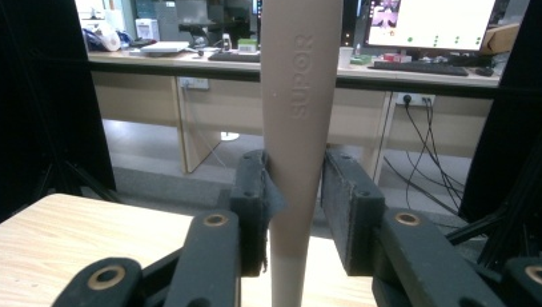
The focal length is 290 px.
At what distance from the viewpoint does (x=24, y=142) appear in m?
1.290

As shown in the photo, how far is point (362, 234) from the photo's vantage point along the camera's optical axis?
7.6 cm

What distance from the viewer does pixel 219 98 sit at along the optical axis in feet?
5.514

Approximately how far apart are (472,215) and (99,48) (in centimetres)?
225.5

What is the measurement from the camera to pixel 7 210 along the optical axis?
4.122ft

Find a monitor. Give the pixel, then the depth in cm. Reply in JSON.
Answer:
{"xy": [429, 15], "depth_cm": 152.9}

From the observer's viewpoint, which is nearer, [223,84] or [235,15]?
[223,84]

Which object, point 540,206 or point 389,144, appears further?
point 389,144

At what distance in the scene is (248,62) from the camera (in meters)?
1.555

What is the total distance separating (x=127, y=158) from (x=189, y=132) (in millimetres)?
636

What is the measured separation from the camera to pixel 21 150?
1282mm

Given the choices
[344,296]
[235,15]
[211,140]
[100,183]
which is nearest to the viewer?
[344,296]

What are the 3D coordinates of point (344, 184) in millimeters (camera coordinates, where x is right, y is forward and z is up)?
(21, 82, -9)

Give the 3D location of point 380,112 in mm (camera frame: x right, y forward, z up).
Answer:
(565, 1505, 211)

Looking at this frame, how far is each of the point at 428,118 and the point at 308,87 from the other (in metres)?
1.585

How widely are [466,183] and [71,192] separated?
1.870 meters

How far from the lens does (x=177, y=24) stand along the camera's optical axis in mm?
3455

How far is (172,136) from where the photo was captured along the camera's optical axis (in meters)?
2.488
